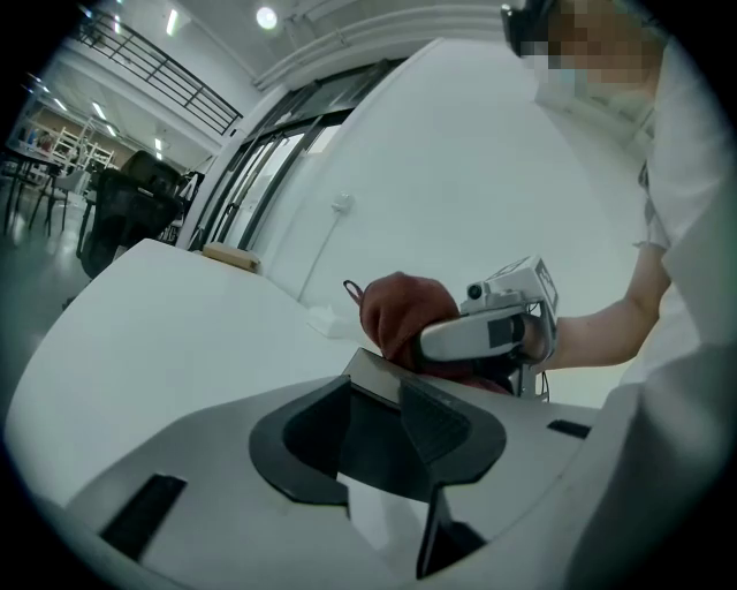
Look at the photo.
Question: Of the two, the surface at (229, 267) and the surface at (346, 144), which is closest to the camera?
Answer: surface at (229, 267)

Question: The surface at (451, 365) closer than the surface at (247, 364)?
Answer: yep

Question: distance from camera to the surface at (476, 338) in cm? Digits only.
Answer: 10.6

Question: Could you tell me how far apart the surface at (461, 149) and the surface at (247, 364) really are in cm? Digits only.
Answer: 103.6

